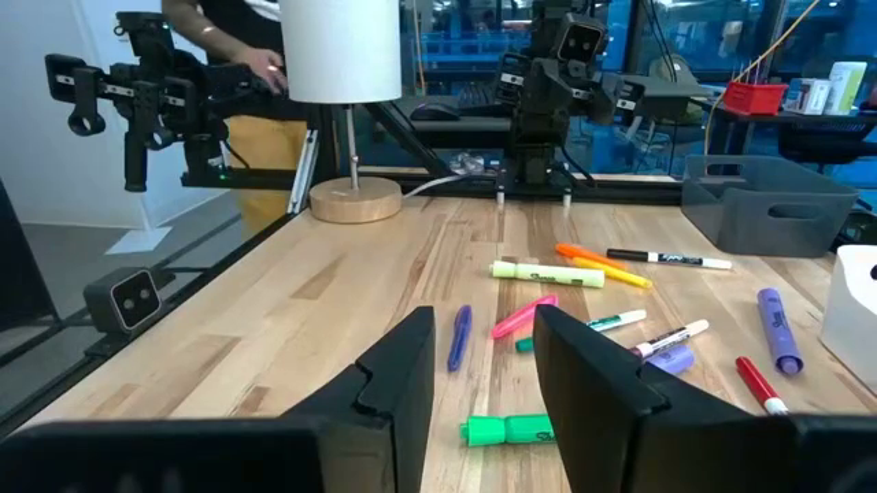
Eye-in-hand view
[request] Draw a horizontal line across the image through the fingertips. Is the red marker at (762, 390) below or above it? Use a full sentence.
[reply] The red marker at (762, 390) appears below the fingertips in the image.
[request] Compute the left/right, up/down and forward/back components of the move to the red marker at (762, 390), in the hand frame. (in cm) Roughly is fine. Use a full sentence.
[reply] The three-part move needed to put the fingertips on the red marker at (762, 390) is 22 cm to the right, 15 cm down and 17 cm forward.
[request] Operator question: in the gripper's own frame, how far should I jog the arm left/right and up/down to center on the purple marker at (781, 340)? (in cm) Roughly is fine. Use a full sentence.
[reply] To center the purple marker at (781, 340) on the tool axis, the gripper moves 27 cm to the right and 14 cm down.
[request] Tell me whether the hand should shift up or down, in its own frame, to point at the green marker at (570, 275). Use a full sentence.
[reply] For pointing at the green marker at (570, 275), the required vertical shift in the end effector's frame is down.
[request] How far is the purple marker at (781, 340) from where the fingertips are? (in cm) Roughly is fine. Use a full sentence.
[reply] The straight-line distance between the gripper tips and the purple marker at (781, 340) is 37 cm.
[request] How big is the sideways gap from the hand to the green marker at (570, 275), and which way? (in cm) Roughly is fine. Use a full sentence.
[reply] The arm's lateral step to align the jaws with the green marker at (570, 275) is 12 cm to the right.
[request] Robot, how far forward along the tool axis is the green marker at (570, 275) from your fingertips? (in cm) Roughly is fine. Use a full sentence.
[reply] Only counting the approach direction, the green marker at (570, 275) is forward of the fingertip plane by 34 cm.
